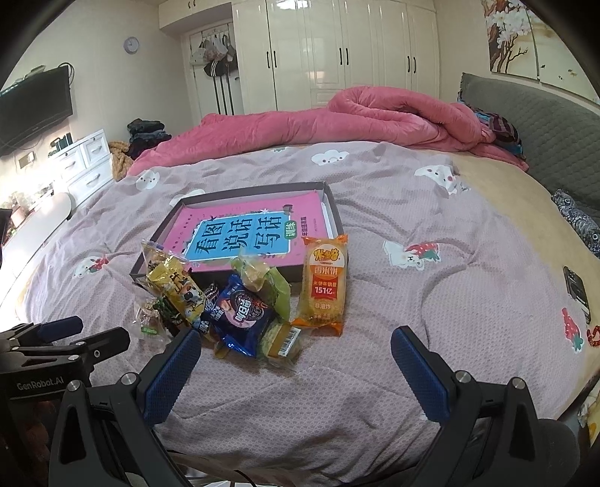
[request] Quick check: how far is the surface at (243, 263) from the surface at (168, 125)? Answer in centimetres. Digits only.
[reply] 315.3
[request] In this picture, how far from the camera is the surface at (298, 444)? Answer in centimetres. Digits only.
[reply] 14.9
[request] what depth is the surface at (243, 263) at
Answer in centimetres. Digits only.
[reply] 23.8
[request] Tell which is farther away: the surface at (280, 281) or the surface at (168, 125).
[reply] surface at (168, 125)
